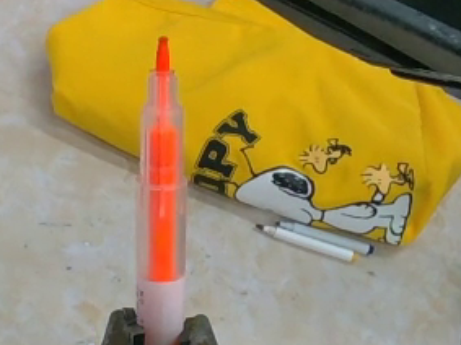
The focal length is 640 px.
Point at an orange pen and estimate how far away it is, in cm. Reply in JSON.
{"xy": [162, 183], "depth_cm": 11.9}
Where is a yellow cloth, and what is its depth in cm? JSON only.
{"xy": [303, 131], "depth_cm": 51.2}
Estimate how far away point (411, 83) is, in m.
0.56
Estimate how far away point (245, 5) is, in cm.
63.8
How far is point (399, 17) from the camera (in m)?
0.11
